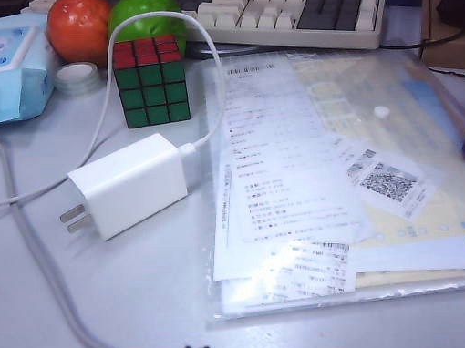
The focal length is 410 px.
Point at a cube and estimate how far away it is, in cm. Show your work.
Pixel: (148, 65)
Edge pixels: (143, 39), (157, 124)
Size in the image = sqrt((157 - 143)**2 + (124 - 39)**2) = 86 px
True size ~ 7.7 cm
Distance = focal length * true size / size in the image = 410 * 7.7 / 86 = 36.7 cm
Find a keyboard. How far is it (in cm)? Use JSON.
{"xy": [263, 10], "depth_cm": 46.4}
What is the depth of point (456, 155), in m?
0.30
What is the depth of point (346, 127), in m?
0.33
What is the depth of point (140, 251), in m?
0.27
